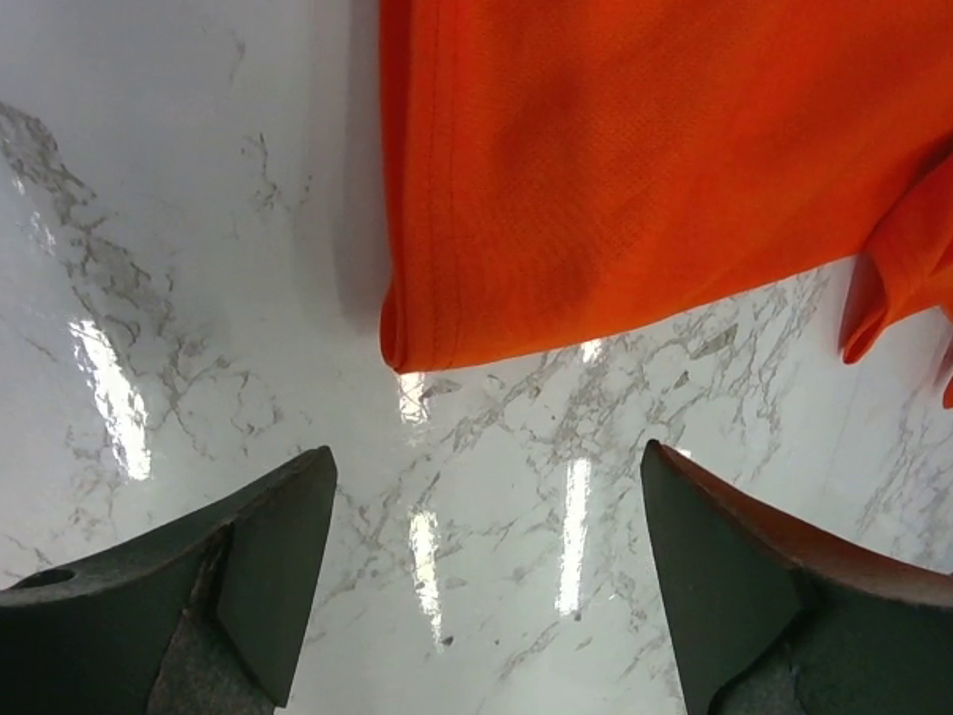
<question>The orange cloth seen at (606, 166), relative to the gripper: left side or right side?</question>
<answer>right</answer>
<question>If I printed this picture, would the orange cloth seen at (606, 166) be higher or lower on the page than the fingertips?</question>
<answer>higher</answer>
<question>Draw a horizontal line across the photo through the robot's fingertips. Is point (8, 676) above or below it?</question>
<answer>below</answer>
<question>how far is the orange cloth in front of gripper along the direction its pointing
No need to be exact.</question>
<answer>3 inches</answer>
